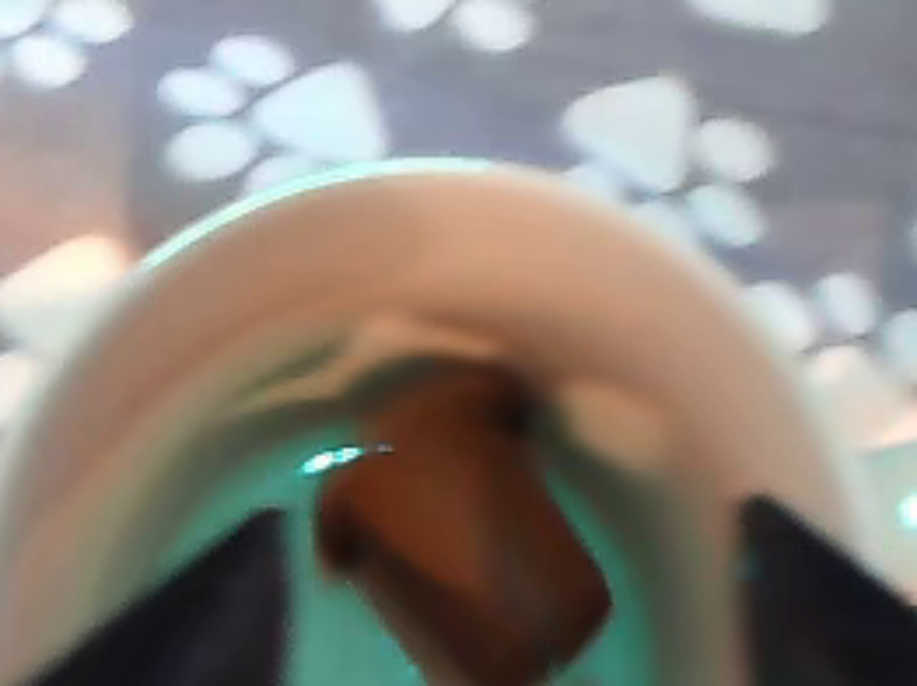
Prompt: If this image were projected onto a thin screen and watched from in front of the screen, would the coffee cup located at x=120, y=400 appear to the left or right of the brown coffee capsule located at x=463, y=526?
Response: Left

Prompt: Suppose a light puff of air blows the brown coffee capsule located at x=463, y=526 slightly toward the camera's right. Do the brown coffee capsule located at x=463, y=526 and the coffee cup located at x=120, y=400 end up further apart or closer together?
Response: Further apart

